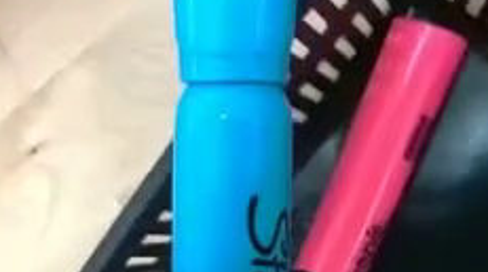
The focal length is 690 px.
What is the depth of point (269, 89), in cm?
9.2
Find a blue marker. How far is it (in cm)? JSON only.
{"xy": [229, 161], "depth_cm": 9.0}
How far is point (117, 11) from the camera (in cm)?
21.5
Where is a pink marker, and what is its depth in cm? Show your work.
Location: (377, 150)
Edges: (344, 140), (415, 169)
Size in pixels = √((415 − 344)² + (169 − 140)²) = 77 px
Actual size ≈ 1.8 cm
Distance from the camera = focal length × actual size ÷ size in pixels = 690 × 1.8 ÷ 77 = 16.1 cm
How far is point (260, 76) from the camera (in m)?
0.09
